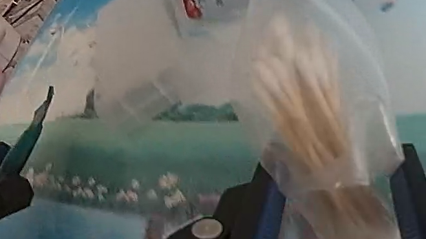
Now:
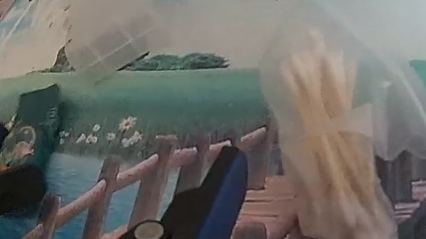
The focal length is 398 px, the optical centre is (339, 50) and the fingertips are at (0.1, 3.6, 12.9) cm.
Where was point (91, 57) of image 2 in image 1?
[122, 111]
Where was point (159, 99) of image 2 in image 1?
[198, 155]
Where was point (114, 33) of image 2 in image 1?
[144, 85]
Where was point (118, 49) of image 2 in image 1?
[150, 100]
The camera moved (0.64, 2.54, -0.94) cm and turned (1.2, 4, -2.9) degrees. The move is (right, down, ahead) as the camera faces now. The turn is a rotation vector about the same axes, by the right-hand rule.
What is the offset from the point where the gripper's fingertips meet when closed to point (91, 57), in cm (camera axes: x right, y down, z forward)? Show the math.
Match in image 1: (122, 111)
Lens distortion: too large to triangulate
Estimated depth ≈ 18.2 cm
Right of the camera ≈ -13.2 cm
Down from the camera ≈ 0.4 cm
Offset = (right, down, depth) - fingertips = (-13.2, 0.4, 18.2) - (0.1, 3.6, 12.9) = (-13.3, -3.2, 5.3) cm
Would the fingertips close on that exact spot? no
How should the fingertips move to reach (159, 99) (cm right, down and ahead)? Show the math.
Match in image 1: (198, 155)
Lens distortion: large, but it mostly cancels out here
Without the rotation = (198, 155) rotated by (-1.2, -4, 2.9) degrees = (159, 159)
Parallax in y = 159 - 99 = 60 px
Pixels from centre = 159 - 50 = 109 px
Depth = (focal length × move down - pixels from centre × move ahead) / parallax = (398 × 2.54 - 109 × (-0.94)) / 60 = (1010.92 - (-102.46)) / 60 = 1113.38 / 60 = 18.6 cm
Right of the camera ≈ -9.1 cm
Down from the camera ≈ 2.5 cm
Offset = (right, down, depth) - fingertips = (-9.1, 2.5, 18.6) - (0.1, 3.6, 12.9) = (-9.2, -1.1, 5.7) cm
Would the fingertips close on that exact spot? no
